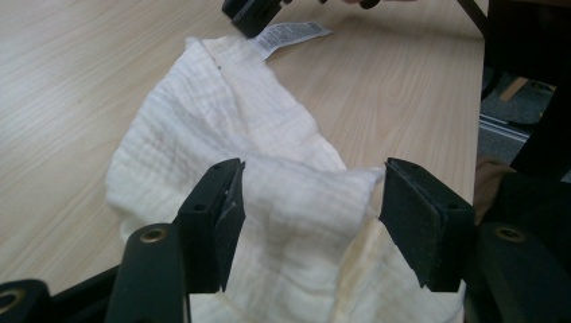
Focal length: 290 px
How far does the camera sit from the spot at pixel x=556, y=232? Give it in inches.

9.1

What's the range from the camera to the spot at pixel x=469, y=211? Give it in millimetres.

67

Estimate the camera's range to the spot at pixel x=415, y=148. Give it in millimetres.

220

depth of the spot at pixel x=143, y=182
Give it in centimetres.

16.7

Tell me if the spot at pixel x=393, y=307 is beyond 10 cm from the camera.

Yes

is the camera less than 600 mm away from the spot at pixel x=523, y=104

No

